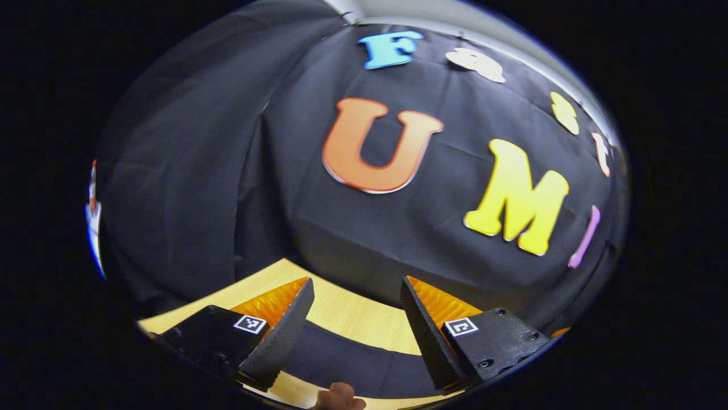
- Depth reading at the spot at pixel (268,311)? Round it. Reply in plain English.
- From the lens, the spot at pixel (268,311) is about 0.08 metres away.
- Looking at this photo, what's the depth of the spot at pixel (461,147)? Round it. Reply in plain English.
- The z-distance from the camera to the spot at pixel (461,147) is 0.40 metres.
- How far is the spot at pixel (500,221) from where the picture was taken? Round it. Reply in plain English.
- The estimated depth of the spot at pixel (500,221) from the camera is 0.38 metres.
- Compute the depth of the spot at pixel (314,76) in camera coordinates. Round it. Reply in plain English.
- The depth of the spot at pixel (314,76) is 0.48 metres.
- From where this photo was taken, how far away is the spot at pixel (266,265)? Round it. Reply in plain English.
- The camera is separated from the spot at pixel (266,265) by 0.62 metres.
